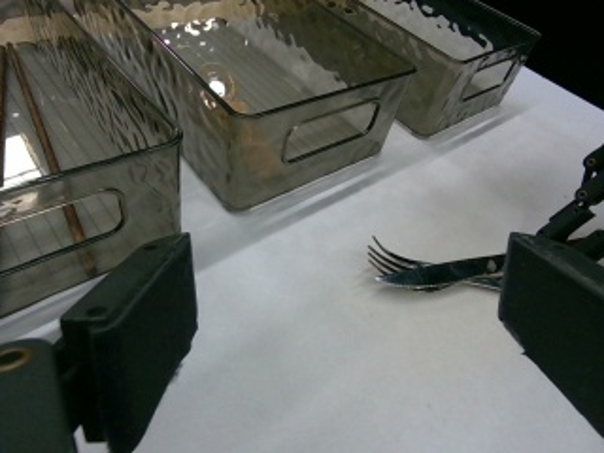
Report the depth value at the fork seen at (x=397, y=261). Roughly is fine.

The z-distance from the camera to the fork seen at (x=397, y=261) is 265 millimetres.

Depth-wise, how much farther is the spot at (x=474, y=189) than the spot at (x=76, y=40)? Roughly is fine.

From the camera, the spot at (x=474, y=189) is more distant than the spot at (x=76, y=40) by 69 millimetres.

Quick one: depth of the spot at (x=576, y=153)? Roughly is fine.

From the look of it, the spot at (x=576, y=153) is 404 millimetres from the camera.

I need to know if the spot at (x=14, y=178) is closer than 100 millimetres to the camera. Answer yes or no.

no

Depth reading at the spot at (x=410, y=384)? Roughly is fine.

The distance between the lens and the spot at (x=410, y=384) is 212 millimetres.

